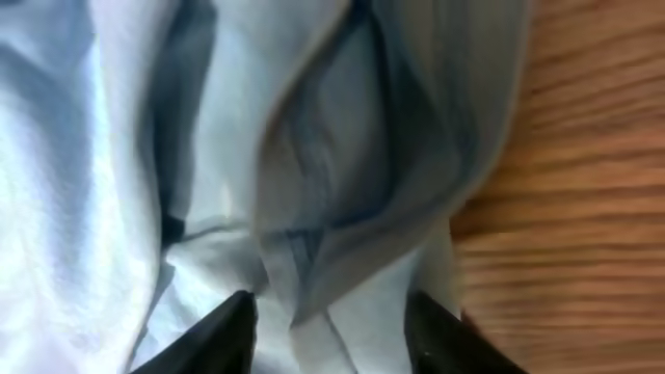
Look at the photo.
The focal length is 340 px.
The distance separating the shirt at (208,156) from the fingertips is 67 mm.
